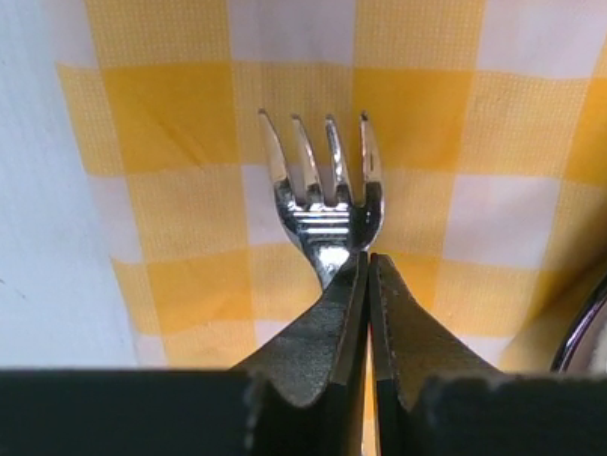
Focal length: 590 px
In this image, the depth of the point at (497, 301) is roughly 156 mm.
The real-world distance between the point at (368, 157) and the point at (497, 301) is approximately 57 mm.
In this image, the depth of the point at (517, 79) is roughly 117 mm.
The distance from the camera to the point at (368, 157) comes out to 133 mm.
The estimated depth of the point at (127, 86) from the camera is 127 mm.
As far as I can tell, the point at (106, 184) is 140 mm from the camera.
